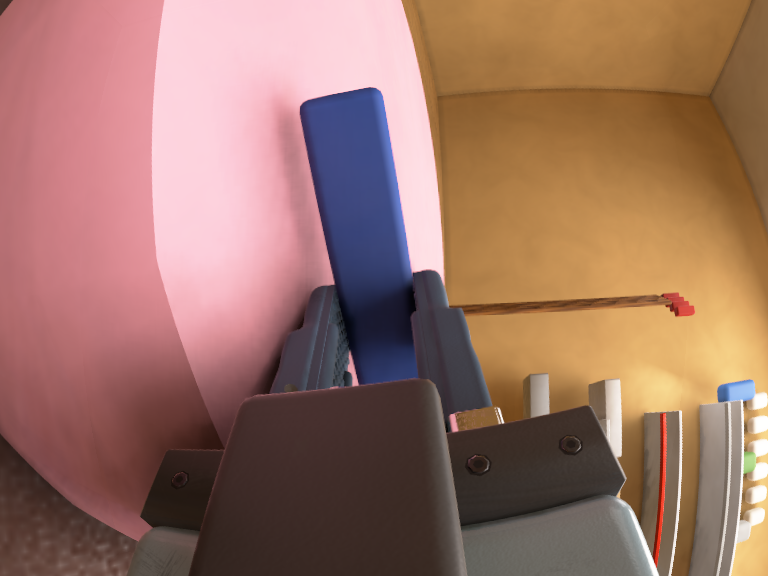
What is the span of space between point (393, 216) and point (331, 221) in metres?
0.02

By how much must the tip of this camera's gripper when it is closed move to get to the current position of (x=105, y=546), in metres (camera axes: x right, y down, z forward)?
(-0.196, 0.176, 0.023)

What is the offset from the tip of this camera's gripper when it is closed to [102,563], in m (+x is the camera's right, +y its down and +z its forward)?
(-0.198, 0.188, 0.015)

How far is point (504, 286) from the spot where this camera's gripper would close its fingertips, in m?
2.70

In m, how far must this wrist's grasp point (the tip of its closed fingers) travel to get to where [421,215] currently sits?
0.32

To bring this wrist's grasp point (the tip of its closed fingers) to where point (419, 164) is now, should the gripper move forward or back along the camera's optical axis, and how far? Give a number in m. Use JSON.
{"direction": "forward", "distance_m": 0.310}

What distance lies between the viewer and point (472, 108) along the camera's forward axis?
10.790ft

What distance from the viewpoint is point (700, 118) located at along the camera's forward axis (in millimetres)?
2658

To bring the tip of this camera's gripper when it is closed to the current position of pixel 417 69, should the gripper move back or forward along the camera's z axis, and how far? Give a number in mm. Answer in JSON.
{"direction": "forward", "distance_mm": 374}

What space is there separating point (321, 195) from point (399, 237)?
3.2cm

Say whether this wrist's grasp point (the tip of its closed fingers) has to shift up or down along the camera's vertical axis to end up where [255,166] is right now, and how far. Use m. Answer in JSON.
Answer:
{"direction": "up", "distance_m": 0.046}

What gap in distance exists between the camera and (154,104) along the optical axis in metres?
0.07

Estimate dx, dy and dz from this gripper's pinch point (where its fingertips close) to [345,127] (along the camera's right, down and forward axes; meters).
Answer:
(-0.011, -0.062, -0.034)

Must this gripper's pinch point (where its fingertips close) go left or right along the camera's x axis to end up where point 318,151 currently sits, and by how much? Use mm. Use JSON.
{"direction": "left", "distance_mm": 21}

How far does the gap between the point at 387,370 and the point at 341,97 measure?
0.351ft

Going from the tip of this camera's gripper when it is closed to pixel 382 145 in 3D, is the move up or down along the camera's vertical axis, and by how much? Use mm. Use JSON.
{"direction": "up", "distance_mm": 56}

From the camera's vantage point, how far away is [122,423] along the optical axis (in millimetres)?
79

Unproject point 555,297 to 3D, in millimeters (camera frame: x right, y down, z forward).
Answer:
(1226, 68, 2584)

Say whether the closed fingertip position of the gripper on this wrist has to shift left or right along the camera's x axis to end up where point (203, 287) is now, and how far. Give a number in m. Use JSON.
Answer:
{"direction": "left", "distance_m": 0.043}

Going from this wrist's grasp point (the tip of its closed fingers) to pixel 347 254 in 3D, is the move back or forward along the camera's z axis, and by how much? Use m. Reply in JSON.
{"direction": "back", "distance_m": 0.018}
